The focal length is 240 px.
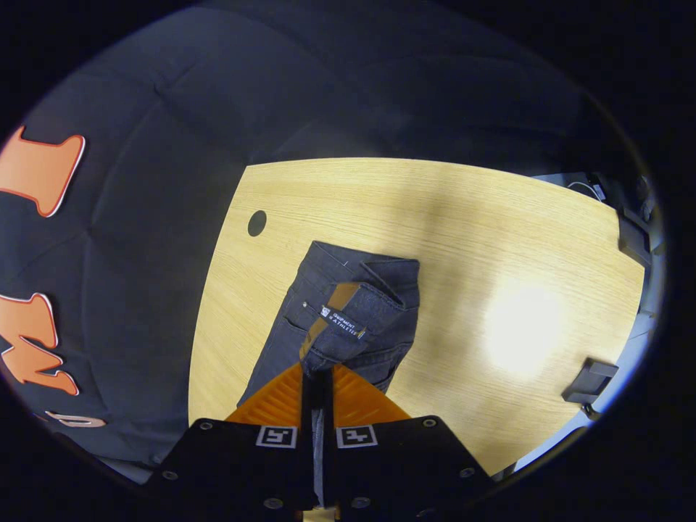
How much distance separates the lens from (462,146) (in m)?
0.61

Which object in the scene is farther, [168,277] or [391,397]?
[168,277]

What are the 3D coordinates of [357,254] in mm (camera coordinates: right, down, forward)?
(11, -8, 276)

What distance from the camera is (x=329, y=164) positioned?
1.100 feet

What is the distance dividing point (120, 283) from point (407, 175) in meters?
0.53

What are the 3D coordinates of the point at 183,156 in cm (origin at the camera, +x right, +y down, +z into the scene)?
(-30.7, -23.9, 32.2)

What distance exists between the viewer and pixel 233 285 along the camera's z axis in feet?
1.28

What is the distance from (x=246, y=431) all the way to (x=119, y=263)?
17.41 inches

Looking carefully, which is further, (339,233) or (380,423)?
(339,233)

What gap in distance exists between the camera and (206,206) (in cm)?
41.0

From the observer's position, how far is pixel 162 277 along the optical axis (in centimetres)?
36.1

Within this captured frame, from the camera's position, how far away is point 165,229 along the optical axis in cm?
34.4

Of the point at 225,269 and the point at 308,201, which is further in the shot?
the point at 225,269

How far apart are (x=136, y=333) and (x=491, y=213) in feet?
2.16

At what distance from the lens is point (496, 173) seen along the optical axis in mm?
209

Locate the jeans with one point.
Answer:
(347, 312)

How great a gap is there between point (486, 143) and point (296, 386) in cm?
81.6

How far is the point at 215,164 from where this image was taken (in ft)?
1.29
